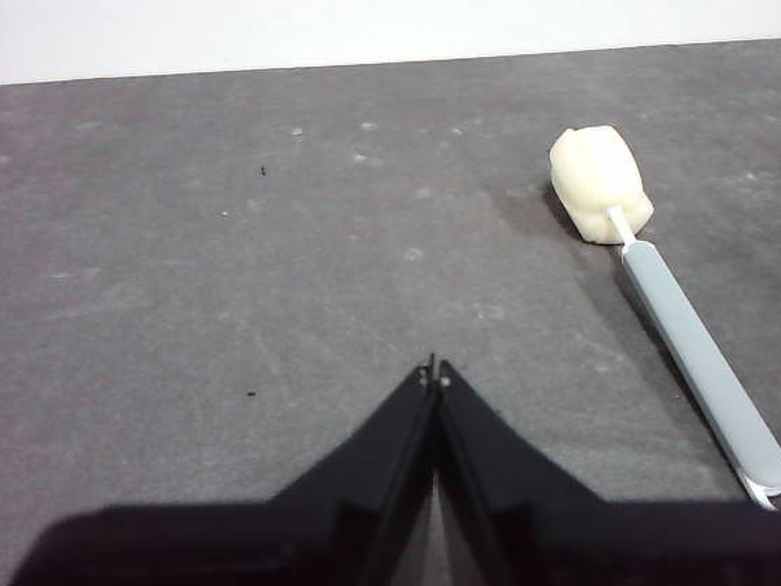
How wide is the handle, for grasping purposes? Roughly is fine.
Answer: 2 centimetres
